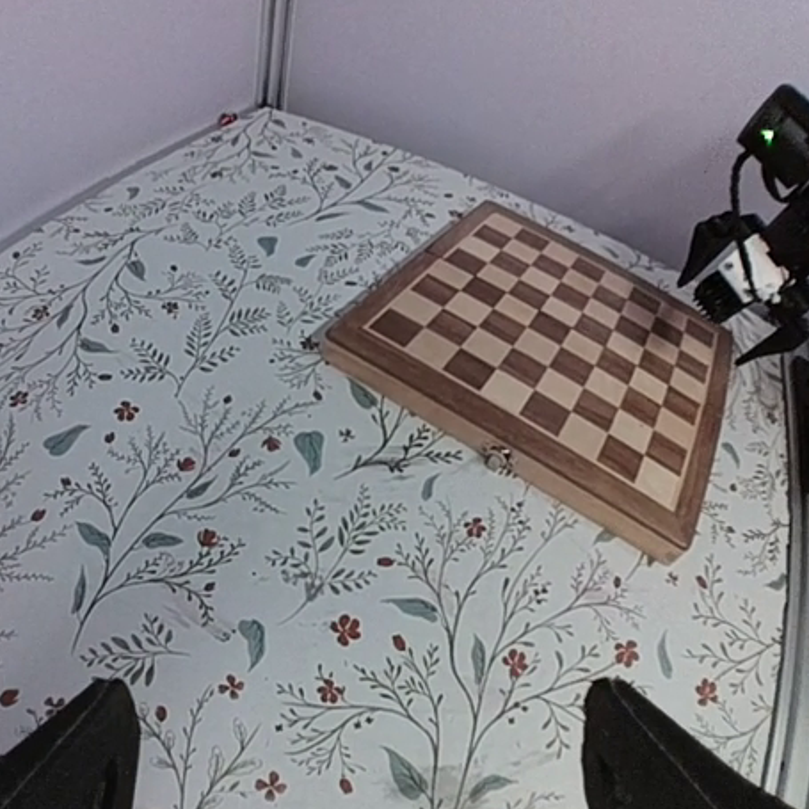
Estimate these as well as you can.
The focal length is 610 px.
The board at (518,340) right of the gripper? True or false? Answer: True.
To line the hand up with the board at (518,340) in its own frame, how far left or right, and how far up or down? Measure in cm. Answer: The gripper should go 12.0 centimeters right and 5.7 centimeters down.
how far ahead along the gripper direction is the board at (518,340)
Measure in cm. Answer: Around 36.4 centimeters to go.
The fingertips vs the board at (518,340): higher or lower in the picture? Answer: In the picture, the fingertips appear lower than the board at (518,340).
